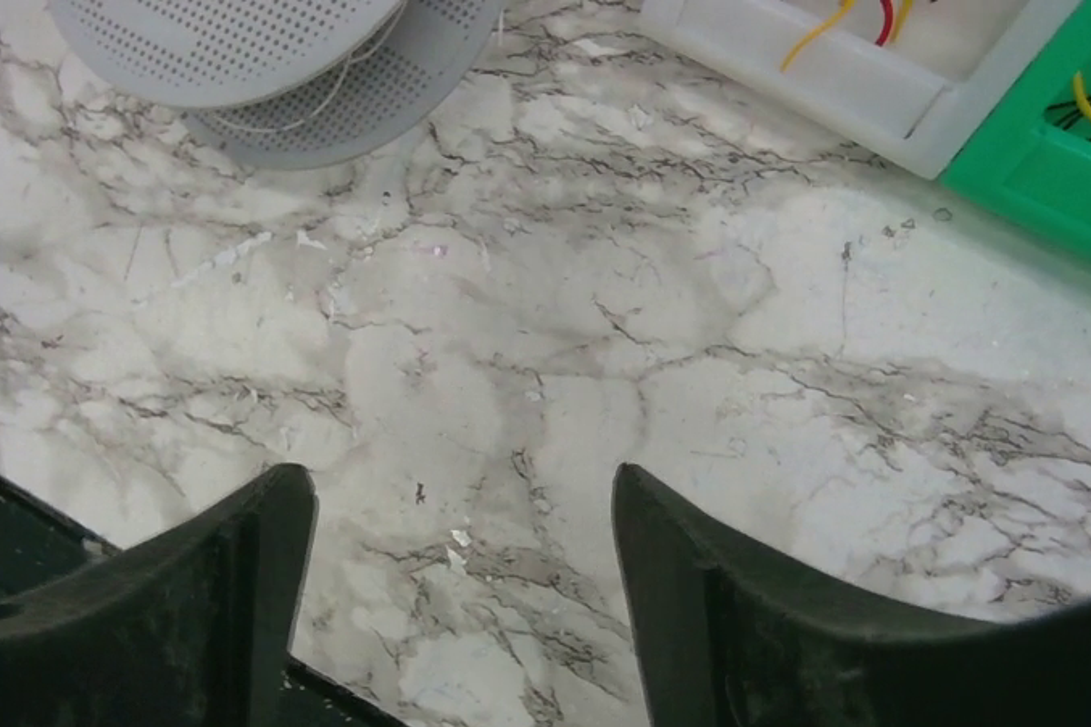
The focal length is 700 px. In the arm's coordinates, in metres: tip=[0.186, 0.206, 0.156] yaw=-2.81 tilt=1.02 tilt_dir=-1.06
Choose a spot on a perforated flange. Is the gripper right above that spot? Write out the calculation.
Perforated flange: pixel (182, 52)
Going straight down, the gripper lands at: (572, 479)
Offset right in the picture: about -0.138 m
Offset up in the picture: about 0.168 m
Picture right, in the arm's axes = (cos(yaw), sin(yaw)) = (cos(-2.81), sin(-2.81)) = (-0.946, -0.326)
Picture up, in the arm's axes = (-sin(yaw), cos(yaw)) = (0.326, -0.946)
Move = offset right * picture right + offset up * picture up = -0.138 * (-0.946, -0.326) + 0.168 * (0.326, -0.946) = (0.185, -0.114) m
New position = tip + move = (0.186, 0.206) + (0.185, -0.114) = (0.371, 0.092) m
Length of the move = sqrt(0.185^2 + (-0.114)^2) = 0.217 m
Lined up (within 0.02 m)? 0.217 >= 0.02, so no
